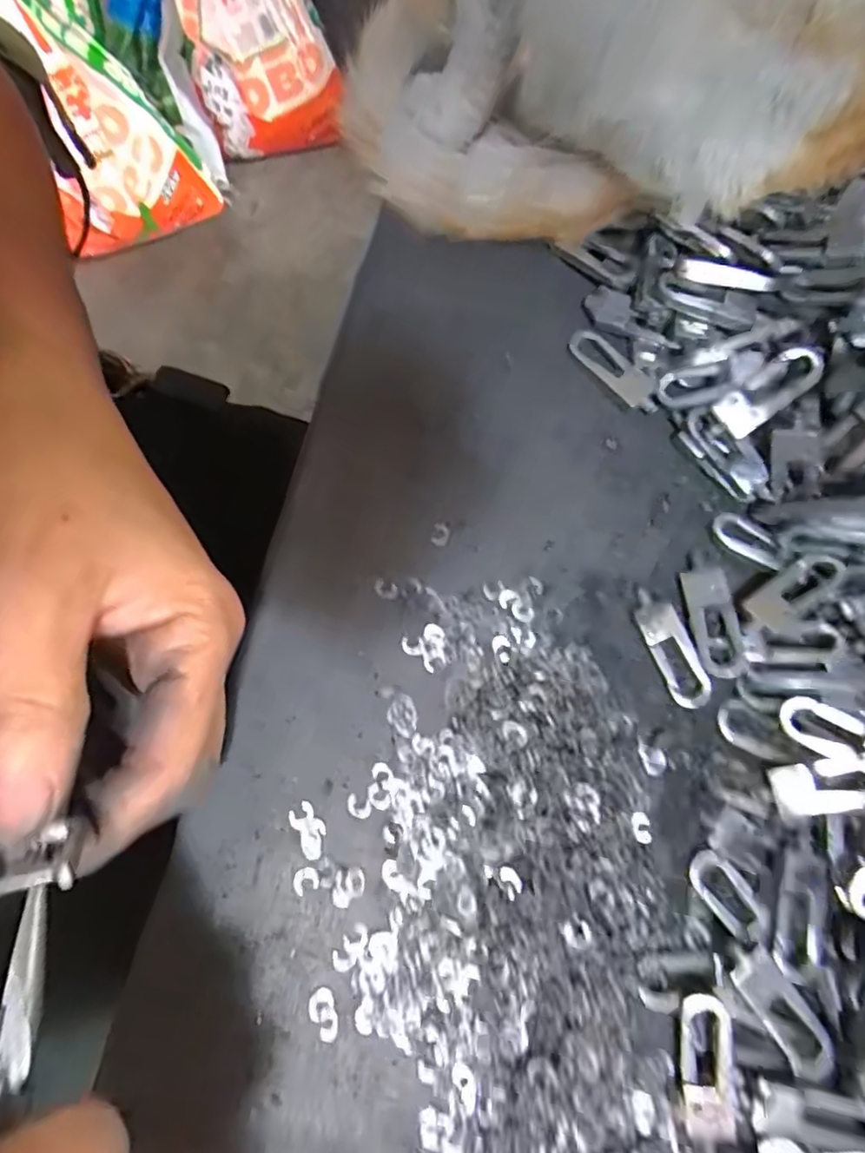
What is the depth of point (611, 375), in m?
0.237
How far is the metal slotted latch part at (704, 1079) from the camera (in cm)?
18.4
